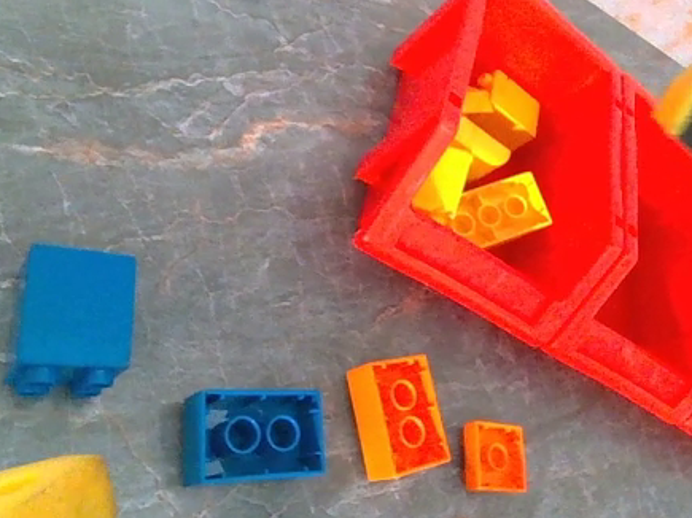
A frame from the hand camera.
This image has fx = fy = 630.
- forward reach from the fingertips to the blue brick @ (261, 434): 4.2 inches
- the orange brick @ (400, 421) forward separation from the jaw tips along the gripper's pointing direction: 5.5 inches
- the blue brick @ (261, 434) lateral side vs the fingertips: Left
- the small orange square @ (495, 445) L/R of the fingertips: Right
- forward reach from the fingertips to the small orange square @ (495, 445): 6.5 inches
